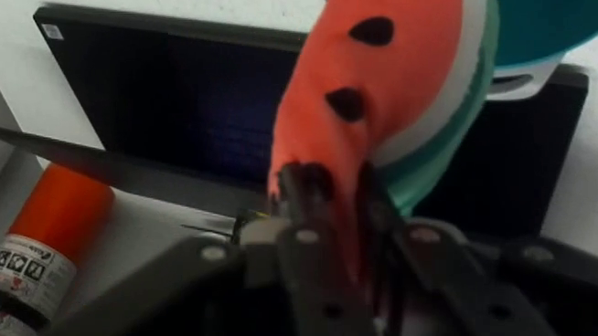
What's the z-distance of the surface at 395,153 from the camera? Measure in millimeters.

169

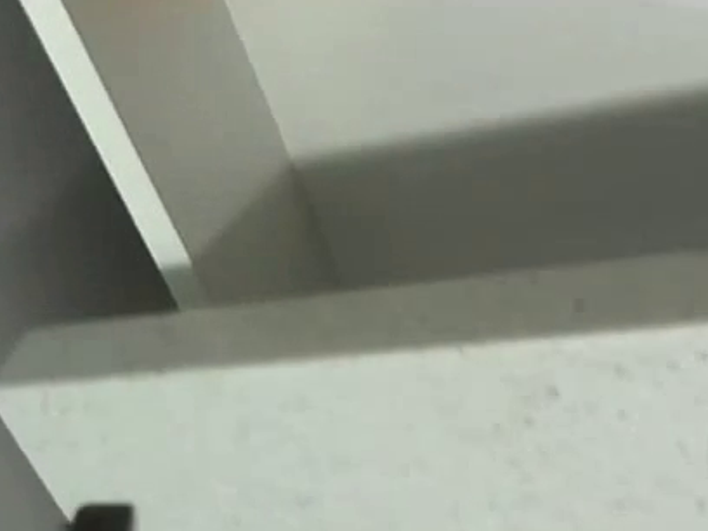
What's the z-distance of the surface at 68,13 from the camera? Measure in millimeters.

377

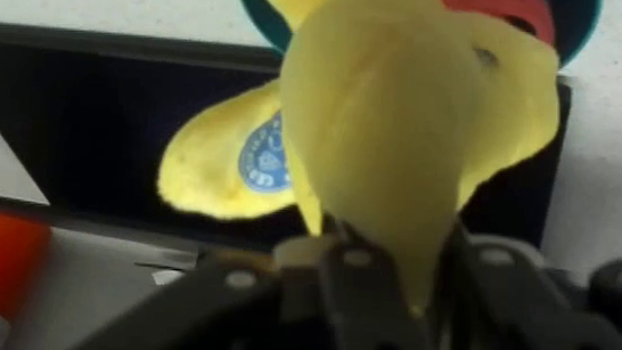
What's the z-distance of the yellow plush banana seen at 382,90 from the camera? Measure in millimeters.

149

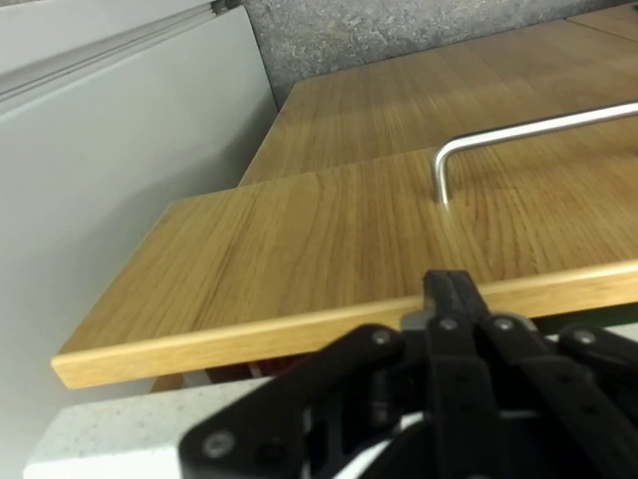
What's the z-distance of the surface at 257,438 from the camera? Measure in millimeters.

89

